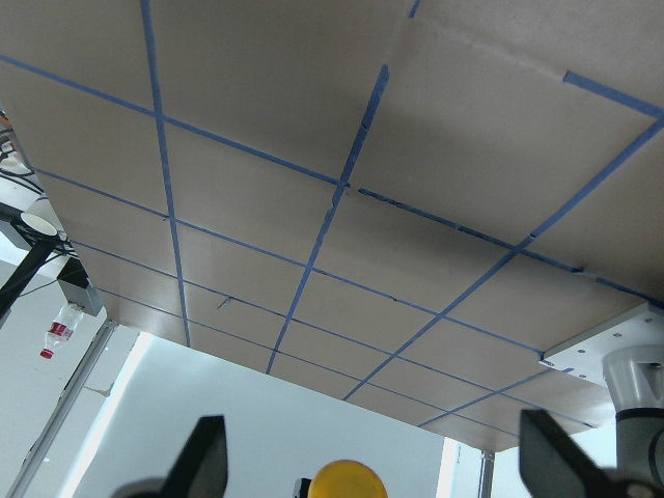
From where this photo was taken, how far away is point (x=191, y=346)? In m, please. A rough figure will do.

1.39 m

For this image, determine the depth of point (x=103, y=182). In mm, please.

756 mm

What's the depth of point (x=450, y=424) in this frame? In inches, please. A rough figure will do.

53 in

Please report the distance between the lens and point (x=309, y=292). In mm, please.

883 mm

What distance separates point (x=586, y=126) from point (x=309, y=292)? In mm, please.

555 mm

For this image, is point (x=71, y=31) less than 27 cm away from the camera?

nope

